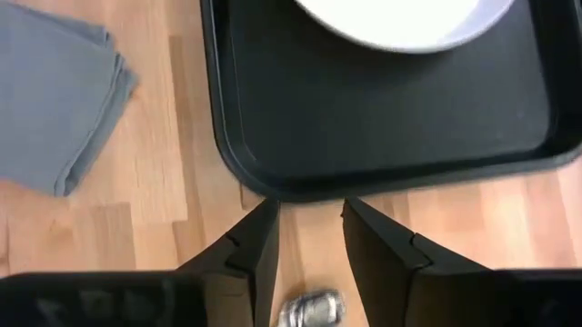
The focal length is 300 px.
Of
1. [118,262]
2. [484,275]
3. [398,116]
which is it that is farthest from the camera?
[398,116]

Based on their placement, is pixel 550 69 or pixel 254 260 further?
pixel 550 69

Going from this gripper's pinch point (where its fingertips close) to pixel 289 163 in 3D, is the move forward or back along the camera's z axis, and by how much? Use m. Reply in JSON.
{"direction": "forward", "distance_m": 0.142}

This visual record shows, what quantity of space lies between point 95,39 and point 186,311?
0.281 metres

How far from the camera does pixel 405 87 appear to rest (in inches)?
10.74

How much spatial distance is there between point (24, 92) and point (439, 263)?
0.991 feet

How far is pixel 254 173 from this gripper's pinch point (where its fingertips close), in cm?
13.4

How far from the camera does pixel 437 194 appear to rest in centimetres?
26.8

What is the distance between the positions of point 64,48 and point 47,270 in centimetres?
17.3

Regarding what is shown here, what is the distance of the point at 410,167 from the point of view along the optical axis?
0.870 feet

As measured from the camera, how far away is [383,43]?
25.0 centimetres

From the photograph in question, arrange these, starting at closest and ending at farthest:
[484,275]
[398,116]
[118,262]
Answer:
[484,275], [118,262], [398,116]

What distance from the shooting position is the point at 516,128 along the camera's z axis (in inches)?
11.14

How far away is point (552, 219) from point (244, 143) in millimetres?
299

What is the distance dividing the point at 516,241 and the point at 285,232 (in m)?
0.217

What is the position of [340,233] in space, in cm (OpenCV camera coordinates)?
(4.4, 6.0, 25.3)

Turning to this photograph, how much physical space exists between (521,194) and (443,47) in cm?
15.8

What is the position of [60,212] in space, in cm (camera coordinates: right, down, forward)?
(-17.8, 3.8, 22.7)

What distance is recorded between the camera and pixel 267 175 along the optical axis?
24.5 cm

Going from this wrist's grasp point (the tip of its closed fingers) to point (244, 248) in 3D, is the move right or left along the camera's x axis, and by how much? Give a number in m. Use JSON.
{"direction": "left", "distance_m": 0.021}

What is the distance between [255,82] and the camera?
0.255 m

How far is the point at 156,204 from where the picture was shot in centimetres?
23.7

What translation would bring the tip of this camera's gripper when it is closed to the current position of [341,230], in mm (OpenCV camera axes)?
(34, 39, 145)

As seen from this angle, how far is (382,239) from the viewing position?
0.074 m

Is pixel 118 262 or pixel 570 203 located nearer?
pixel 118 262

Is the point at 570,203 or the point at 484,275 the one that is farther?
the point at 570,203

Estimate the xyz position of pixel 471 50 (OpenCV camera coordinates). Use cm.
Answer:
(17.7, -11.0, 28.5)
